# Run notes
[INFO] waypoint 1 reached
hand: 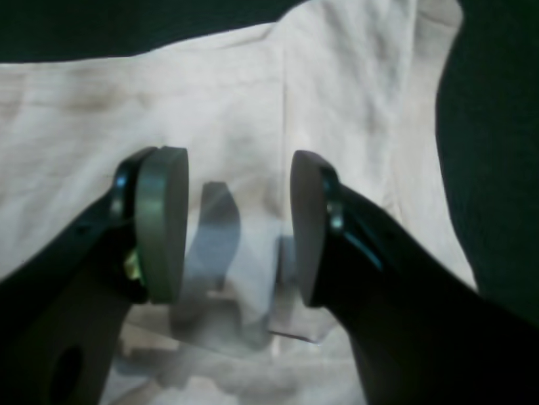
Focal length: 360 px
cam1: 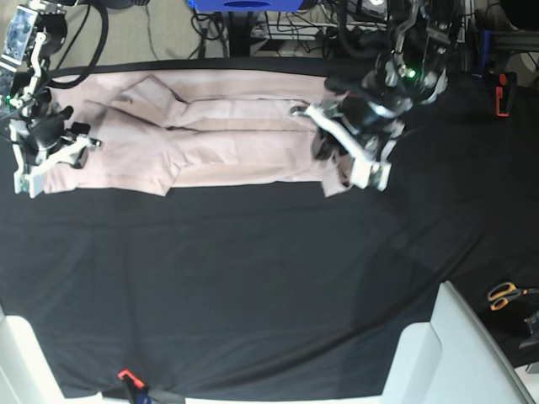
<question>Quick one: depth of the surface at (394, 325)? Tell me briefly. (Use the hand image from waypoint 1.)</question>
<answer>Estimated at 2.7 inches.</answer>
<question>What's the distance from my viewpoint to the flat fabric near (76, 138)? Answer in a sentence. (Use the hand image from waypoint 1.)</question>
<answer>The camera is 7.0 inches from the flat fabric near (76, 138).</answer>
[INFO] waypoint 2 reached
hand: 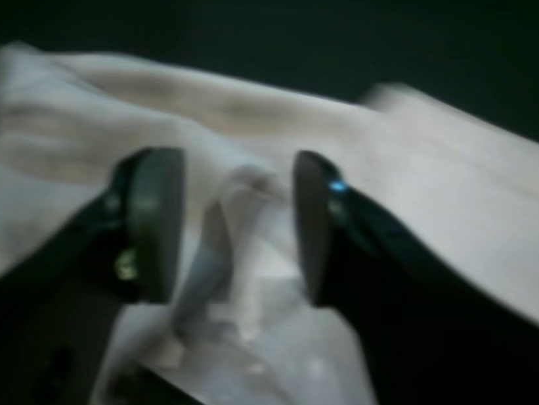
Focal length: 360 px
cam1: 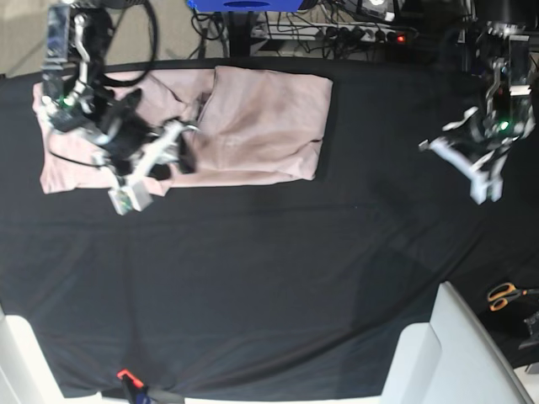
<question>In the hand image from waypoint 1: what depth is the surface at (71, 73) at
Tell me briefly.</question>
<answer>Roughly 6.9 inches.</answer>
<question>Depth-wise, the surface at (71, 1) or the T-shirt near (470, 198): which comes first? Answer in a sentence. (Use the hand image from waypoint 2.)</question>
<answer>That would be the T-shirt near (470, 198).</answer>
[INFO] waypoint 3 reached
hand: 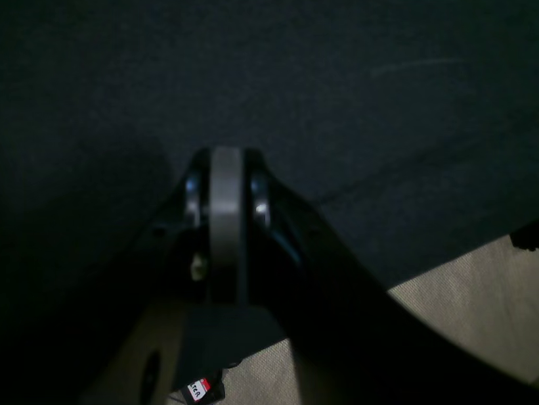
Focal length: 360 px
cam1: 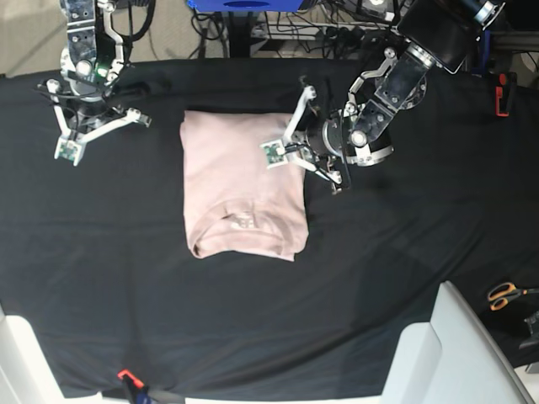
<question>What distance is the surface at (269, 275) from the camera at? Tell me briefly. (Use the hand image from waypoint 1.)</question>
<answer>Somewhere near 7.0 inches.</answer>
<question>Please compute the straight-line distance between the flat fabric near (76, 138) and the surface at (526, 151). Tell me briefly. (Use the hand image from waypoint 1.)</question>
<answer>About 8.5 inches apart.</answer>
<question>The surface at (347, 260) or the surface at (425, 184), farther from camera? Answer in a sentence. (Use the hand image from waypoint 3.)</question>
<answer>The surface at (425, 184) is the farther one.</answer>
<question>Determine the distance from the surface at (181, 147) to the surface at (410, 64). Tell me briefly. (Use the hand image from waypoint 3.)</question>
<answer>~4.7 inches</answer>
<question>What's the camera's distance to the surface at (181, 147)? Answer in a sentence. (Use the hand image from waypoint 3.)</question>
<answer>I'd say 6.4 inches.</answer>
